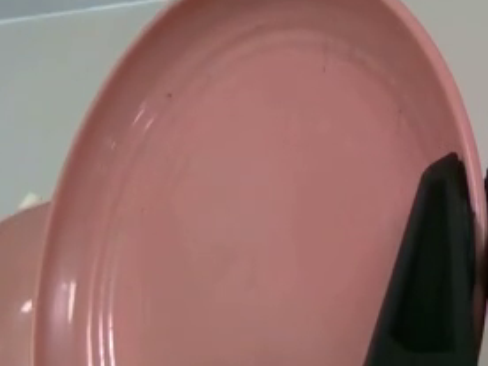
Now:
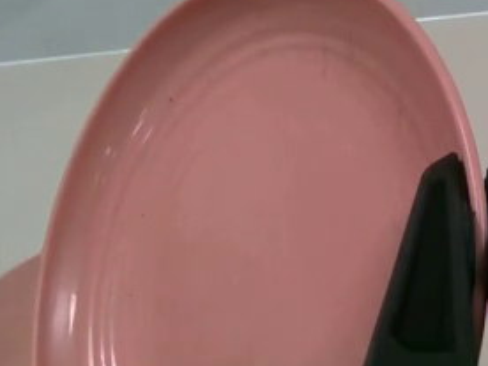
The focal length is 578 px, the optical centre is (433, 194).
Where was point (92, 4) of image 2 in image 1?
out of view
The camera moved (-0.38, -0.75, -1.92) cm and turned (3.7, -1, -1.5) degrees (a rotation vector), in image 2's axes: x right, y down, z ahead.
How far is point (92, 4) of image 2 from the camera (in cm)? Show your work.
In image 1: out of view, so can't triangulate
Depth ≈ 79.0 cm
